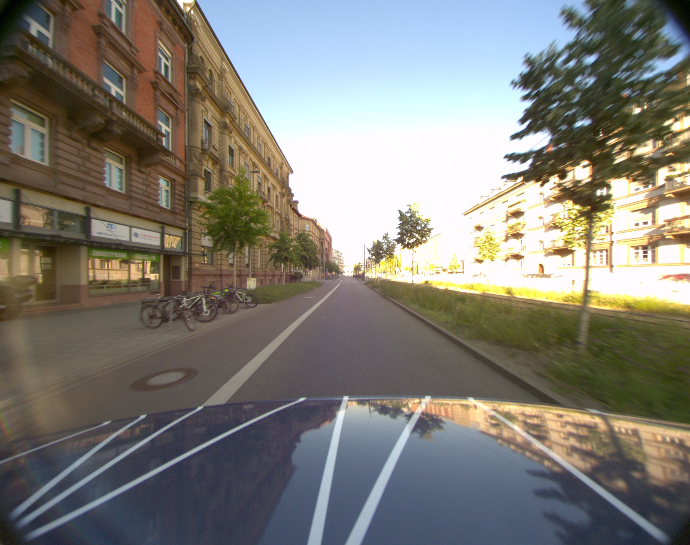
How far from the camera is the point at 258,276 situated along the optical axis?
2770cm

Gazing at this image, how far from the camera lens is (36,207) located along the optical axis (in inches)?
327

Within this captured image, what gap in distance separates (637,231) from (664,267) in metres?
3.70

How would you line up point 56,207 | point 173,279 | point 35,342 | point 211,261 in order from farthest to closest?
point 211,261
point 173,279
point 56,207
point 35,342

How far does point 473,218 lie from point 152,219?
53.1 meters

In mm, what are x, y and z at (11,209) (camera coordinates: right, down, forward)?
(-10551, -2084, 7623)

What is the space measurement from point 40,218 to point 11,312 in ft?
13.9

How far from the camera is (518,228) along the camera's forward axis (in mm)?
35337

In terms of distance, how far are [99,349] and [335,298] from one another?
12340 mm

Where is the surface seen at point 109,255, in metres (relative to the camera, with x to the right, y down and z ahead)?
(-10.54, -0.87, 10.76)

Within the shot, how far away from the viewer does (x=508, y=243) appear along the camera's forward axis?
39.3 meters

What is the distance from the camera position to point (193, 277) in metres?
16.3

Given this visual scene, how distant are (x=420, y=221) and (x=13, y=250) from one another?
15.8 meters

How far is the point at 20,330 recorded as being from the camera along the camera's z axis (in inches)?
258

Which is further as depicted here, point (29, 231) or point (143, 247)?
point (143, 247)

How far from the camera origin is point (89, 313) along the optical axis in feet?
29.6

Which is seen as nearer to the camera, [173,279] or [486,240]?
[173,279]

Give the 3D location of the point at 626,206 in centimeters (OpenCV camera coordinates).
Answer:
(2541, -625, 2198)

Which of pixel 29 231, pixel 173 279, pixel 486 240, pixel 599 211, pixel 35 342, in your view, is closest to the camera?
pixel 599 211

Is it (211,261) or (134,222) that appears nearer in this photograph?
(134,222)

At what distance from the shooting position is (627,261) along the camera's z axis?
866 inches

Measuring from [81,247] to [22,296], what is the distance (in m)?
2.15

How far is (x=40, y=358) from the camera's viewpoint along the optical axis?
470 centimetres
